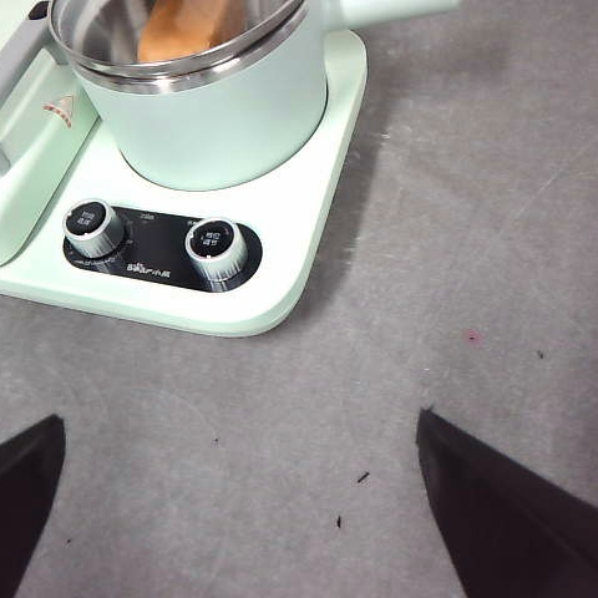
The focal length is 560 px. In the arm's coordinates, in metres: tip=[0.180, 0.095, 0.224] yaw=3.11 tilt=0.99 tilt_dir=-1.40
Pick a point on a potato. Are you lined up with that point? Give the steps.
Potato: pixel (183, 28)
Spot straight below the gripper: (351, 574)
Offset right in the picture ~ -0.052 m
Offset up in the picture ~ 0.264 m
Picture right, in the arm's axes = (cos(yaw), sin(yaw)) = (cos(3.11), sin(3.11)) = (-1.000, 0.032)
Picture up, in the arm's axes = (-sin(yaw), cos(yaw)) = (-0.032, -1.000)
Move = offset right * picture right + offset up * picture up = -0.052 * (-1.000, 0.032) + 0.264 * (-0.032, -1.000) = (0.044, -0.266) m
New position = tip + move = (0.180, 0.095) + (0.044, -0.266) = (0.224, -0.171) m
Distance to move = sqrt(0.044**2 + (-0.266)**2) = 0.270 m
Lined up (within 0.02 m)? 0.270 >= 0.02, so no
